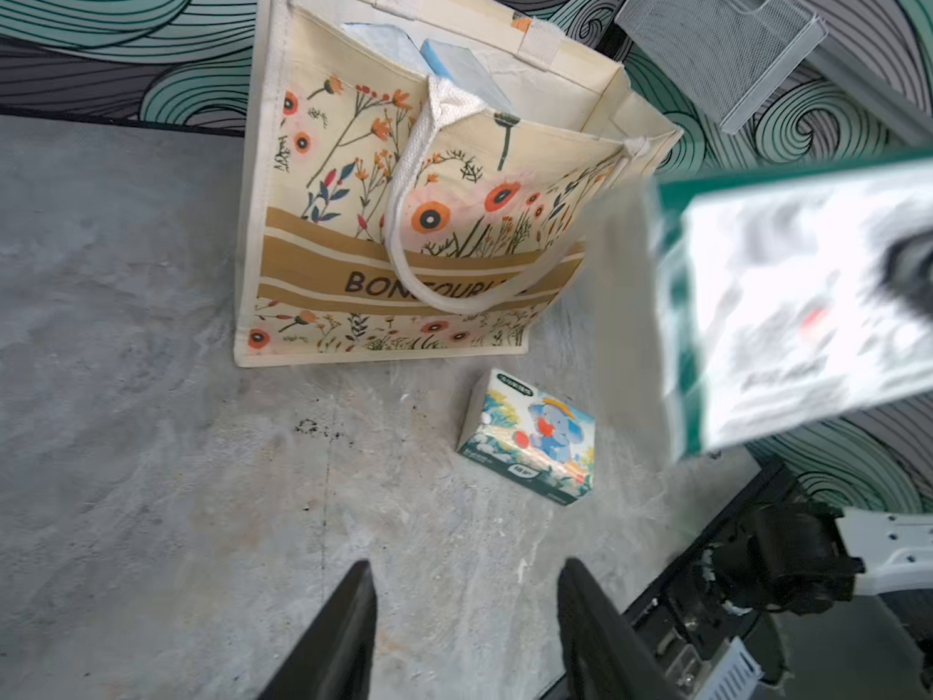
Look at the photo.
Edge to edge, how wide is the blue cartoon elephant at <560, 432>?
A: 3.6 centimeters
B: 6.1 centimeters
B: 6.1 centimeters
